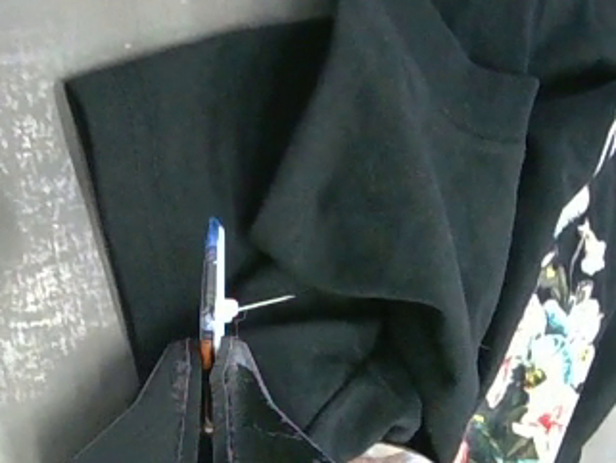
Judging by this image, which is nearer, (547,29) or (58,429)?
(58,429)

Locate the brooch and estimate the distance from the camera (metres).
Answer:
(213, 275), 0.140 metres

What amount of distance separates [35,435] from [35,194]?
6.7cm

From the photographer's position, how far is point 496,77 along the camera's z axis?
0.27m

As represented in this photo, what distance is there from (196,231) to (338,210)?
0.04 meters

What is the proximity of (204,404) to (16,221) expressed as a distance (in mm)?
102

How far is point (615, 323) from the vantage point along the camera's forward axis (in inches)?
17.69

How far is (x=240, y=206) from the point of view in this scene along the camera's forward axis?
0.24 m

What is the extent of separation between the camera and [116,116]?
20.0 centimetres

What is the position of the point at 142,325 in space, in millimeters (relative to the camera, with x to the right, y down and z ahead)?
(-49, 28, 218)

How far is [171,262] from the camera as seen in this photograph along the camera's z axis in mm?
222

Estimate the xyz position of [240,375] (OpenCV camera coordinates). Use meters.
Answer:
(-0.011, 0.023, 0.120)

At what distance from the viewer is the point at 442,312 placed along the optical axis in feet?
0.76

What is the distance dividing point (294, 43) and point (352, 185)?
5.2 centimetres

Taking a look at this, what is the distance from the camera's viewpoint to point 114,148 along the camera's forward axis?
20.1 cm

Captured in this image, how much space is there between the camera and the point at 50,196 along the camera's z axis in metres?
0.19

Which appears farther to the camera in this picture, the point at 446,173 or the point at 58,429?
the point at 446,173

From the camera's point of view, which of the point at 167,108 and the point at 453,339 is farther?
the point at 453,339
